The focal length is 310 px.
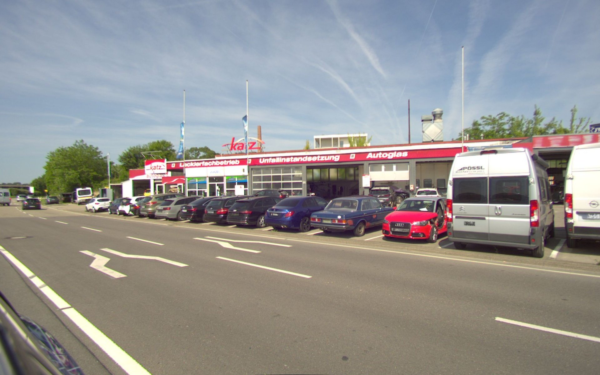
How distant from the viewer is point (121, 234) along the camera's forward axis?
1232 cm

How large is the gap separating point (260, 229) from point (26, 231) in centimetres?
1020

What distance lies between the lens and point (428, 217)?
32.4ft

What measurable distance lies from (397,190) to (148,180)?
123ft

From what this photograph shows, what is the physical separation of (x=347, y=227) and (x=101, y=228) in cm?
1148

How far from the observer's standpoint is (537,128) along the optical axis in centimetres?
3863

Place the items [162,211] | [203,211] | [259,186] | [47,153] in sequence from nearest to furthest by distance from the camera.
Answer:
[203,211], [162,211], [259,186], [47,153]

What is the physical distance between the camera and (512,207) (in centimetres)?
743

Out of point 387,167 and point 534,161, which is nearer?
point 534,161

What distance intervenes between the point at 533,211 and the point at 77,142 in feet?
255

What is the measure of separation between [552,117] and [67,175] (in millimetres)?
80039

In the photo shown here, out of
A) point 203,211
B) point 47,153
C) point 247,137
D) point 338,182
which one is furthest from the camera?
point 47,153

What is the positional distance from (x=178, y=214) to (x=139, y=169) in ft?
153

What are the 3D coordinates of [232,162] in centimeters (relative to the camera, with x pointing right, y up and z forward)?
(-630, 230, 3128)

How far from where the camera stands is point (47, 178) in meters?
77.1

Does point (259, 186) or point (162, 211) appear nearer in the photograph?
point (162, 211)

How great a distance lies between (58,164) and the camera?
207 feet

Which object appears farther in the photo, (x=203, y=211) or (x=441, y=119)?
(x=441, y=119)

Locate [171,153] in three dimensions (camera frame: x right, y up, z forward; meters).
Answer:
(-24.08, 6.16, 60.49)

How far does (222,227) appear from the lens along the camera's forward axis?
47.8ft

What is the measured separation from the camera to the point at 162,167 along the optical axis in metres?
34.3

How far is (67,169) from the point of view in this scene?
2493 inches

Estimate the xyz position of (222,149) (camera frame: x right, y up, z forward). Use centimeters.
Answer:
(-904, 444, 3852)
